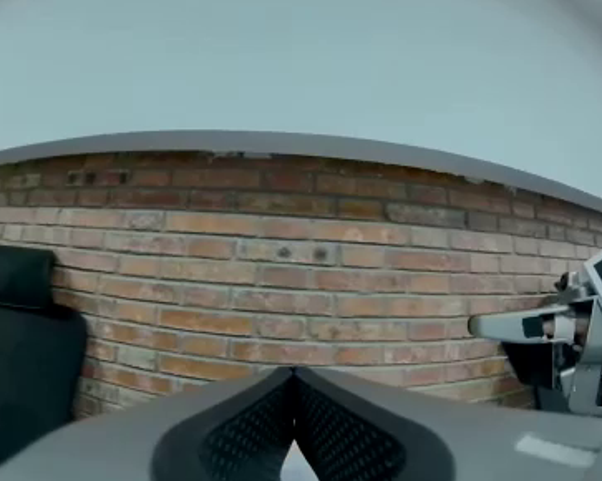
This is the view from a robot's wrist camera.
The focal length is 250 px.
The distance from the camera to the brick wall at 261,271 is 564 millimeters.
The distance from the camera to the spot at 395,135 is 484 millimeters.
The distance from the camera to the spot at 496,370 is 567 millimeters.
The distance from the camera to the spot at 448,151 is 490 millimeters.
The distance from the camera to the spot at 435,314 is 578 millimeters.
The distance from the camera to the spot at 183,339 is 530 millimeters.
